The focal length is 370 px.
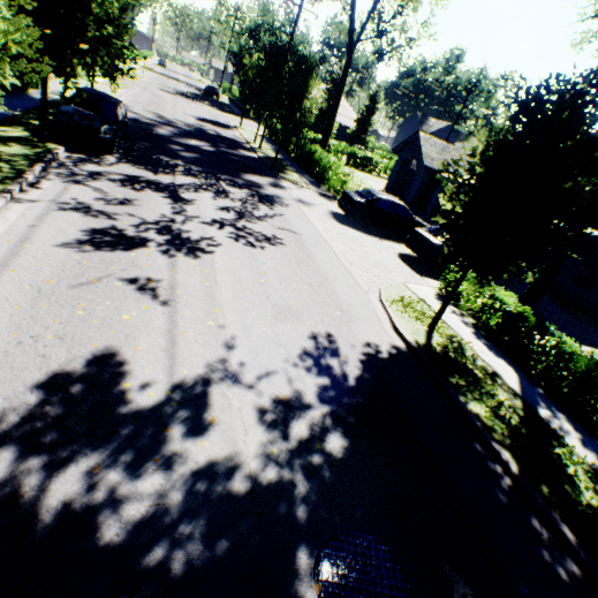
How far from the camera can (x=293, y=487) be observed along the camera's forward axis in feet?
15.0

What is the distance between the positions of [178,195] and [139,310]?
273 inches

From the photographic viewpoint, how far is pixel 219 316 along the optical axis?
23.3 ft

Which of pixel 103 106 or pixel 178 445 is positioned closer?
pixel 178 445

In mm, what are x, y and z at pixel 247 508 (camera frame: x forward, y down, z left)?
(4165, 2296, 565)

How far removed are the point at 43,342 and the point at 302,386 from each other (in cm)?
381

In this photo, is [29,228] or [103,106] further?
[103,106]

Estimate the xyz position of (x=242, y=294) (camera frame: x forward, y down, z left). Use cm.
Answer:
(811, -12, 123)

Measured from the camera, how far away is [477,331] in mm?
10750

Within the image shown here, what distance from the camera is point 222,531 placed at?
388cm

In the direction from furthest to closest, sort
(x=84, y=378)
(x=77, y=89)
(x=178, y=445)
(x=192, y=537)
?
(x=77, y=89)
(x=84, y=378)
(x=178, y=445)
(x=192, y=537)

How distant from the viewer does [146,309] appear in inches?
258

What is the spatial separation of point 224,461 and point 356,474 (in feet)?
5.92

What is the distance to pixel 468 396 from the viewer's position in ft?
24.6

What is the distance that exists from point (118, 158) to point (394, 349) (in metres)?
12.0

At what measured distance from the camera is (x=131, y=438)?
4.41 m

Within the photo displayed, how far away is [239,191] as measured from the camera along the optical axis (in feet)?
49.7

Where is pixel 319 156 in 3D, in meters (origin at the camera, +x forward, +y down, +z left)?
(23.17, -9.16, -1.35)

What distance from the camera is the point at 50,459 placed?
391cm

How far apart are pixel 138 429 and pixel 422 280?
36.8ft

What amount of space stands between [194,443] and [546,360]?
8.89 meters

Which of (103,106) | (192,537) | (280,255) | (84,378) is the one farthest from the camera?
(103,106)

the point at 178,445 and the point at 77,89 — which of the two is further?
the point at 77,89
